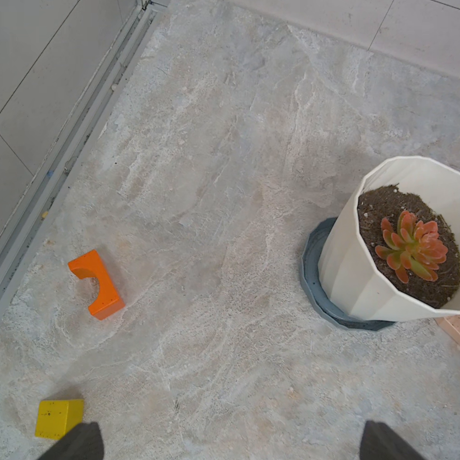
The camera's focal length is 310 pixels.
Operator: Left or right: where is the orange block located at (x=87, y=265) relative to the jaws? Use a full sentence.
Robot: The orange block located at (x=87, y=265) is positioned to the gripper's left.
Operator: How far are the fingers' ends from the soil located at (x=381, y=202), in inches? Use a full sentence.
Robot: From the fingertips, the distance to the soil located at (x=381, y=202) comes to 11.0 inches.
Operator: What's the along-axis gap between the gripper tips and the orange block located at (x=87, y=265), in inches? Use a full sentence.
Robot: Along where the gripper points, the separation between its tips and the orange block located at (x=87, y=265) is 8.5 inches.
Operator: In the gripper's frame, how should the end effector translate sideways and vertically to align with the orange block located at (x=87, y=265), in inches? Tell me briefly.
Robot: You'd move 5.9 inches left and 2.4 inches down.
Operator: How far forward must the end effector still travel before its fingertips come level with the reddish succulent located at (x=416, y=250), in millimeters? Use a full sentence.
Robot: The fingertips would come level with the reddish succulent located at (x=416, y=250) after a forward move of 190 millimeters.
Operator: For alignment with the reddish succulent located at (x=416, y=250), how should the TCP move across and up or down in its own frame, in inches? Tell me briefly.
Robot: Shift 6.5 inches right and 1.3 inches down.
